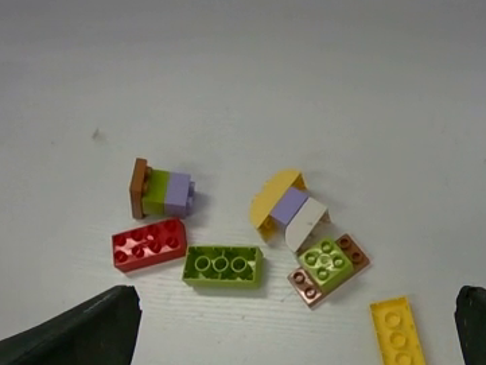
which way to slide the lime green brick near (x=213, y=266) so it lines up with the gripper, left or right in the photo? Answer: right
Would moving the gripper ahead by 10 centimetres leave its fingertips short of the lime green brick near (x=213, y=266)? Answer yes or no. Answer: yes
